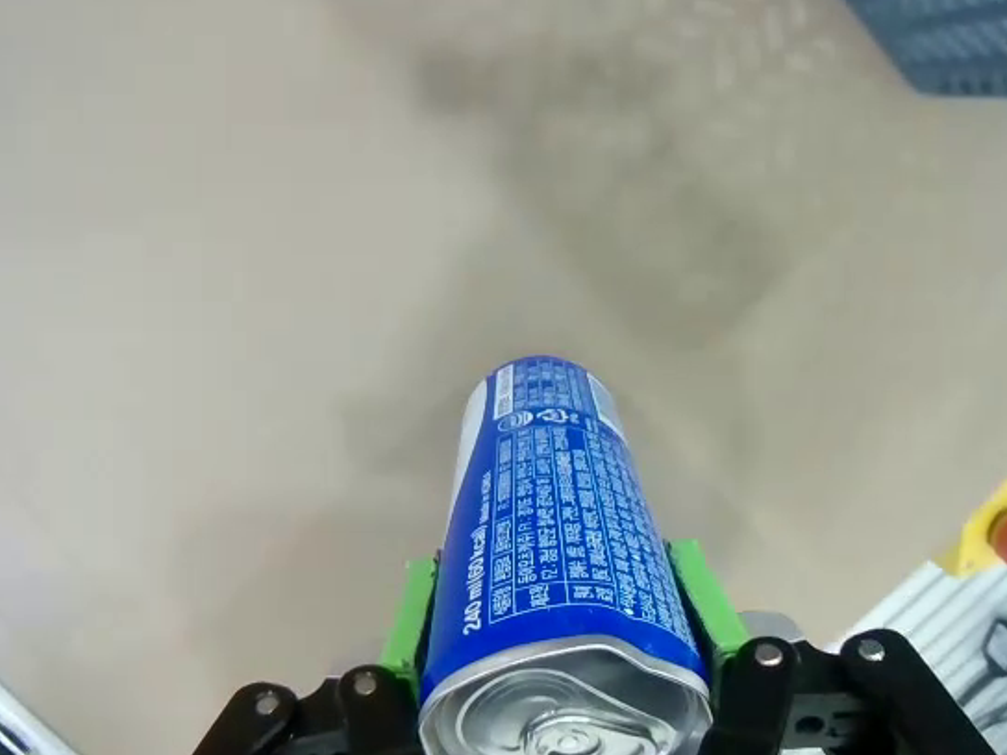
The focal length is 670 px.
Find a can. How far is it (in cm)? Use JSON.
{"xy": [567, 676], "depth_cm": 9.4}
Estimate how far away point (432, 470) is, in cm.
24.3
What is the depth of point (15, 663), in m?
0.259
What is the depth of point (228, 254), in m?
0.215
